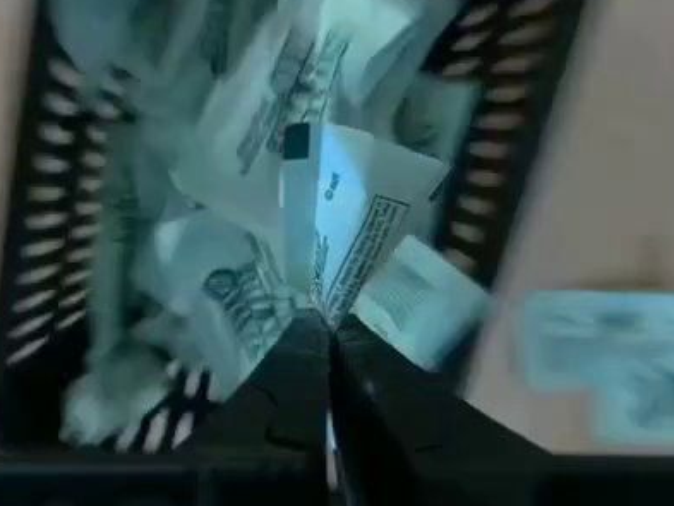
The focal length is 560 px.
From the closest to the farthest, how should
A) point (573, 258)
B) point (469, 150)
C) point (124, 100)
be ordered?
point (124, 100)
point (469, 150)
point (573, 258)

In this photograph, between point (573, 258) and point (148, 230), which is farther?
point (573, 258)

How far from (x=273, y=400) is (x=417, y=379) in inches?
0.83

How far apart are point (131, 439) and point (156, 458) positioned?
0.15 m

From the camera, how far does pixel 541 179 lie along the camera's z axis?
0.18 m

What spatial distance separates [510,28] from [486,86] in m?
0.02

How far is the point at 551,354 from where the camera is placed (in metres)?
0.20

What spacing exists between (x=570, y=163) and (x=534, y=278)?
3.9 cm

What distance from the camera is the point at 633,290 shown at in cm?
20.0

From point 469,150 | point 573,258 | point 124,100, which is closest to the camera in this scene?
point 124,100

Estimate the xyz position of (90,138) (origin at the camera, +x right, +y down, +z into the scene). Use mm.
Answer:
(-71, -33, 152)

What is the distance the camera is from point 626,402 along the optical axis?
21.0cm

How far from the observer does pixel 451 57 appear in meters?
0.17

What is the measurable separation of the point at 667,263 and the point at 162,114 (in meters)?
0.17

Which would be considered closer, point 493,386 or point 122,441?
point 122,441

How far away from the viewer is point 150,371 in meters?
0.17

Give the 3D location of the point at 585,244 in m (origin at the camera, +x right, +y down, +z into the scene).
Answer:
(0.082, -0.003, 0.193)

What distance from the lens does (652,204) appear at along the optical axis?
7.61 inches

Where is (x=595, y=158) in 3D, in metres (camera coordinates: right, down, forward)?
(0.083, -0.030, 0.187)

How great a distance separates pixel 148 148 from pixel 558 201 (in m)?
0.13

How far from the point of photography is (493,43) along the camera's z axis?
16.7 centimetres

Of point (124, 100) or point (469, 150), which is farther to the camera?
point (469, 150)

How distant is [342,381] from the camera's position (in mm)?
87
